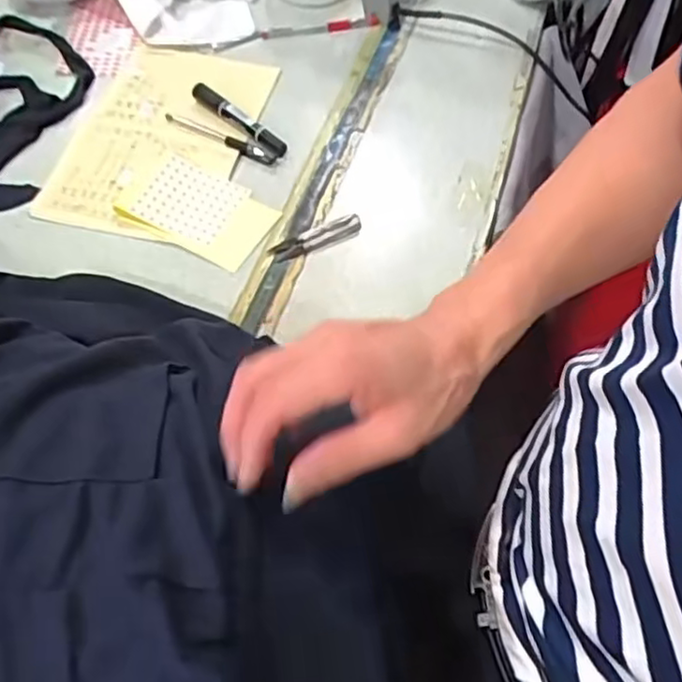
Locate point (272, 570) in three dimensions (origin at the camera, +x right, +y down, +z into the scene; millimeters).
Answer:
(-37, 122, 371)

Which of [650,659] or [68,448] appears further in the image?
[68,448]

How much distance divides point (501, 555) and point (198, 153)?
0.535 meters

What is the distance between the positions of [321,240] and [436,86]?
29.3 centimetres

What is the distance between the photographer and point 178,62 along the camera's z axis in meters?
0.857

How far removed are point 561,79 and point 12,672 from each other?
89.4 centimetres

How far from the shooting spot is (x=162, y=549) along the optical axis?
1.164 feet

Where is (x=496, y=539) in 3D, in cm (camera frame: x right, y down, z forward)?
(9.7, 12.3, 43.5)

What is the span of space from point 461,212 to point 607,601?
0.508 metres

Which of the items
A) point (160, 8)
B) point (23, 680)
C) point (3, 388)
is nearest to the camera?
point (23, 680)

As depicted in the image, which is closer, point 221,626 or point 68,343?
point 221,626

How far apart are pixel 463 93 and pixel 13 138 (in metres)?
0.526

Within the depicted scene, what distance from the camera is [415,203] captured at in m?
0.726

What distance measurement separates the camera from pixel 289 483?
34.0 cm

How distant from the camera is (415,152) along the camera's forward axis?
77.5 centimetres

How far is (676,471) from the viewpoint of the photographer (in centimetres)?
24.4

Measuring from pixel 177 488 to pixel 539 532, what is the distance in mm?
189

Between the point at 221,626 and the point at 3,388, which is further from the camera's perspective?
the point at 3,388

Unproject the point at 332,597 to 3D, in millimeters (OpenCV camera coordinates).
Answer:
(-5, 140, 381)

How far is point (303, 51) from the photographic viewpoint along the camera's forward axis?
0.889m

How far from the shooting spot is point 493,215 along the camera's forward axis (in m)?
0.729

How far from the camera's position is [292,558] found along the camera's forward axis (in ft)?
1.265

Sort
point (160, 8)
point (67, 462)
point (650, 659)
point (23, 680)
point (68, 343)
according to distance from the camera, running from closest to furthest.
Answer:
point (650, 659) → point (23, 680) → point (67, 462) → point (68, 343) → point (160, 8)
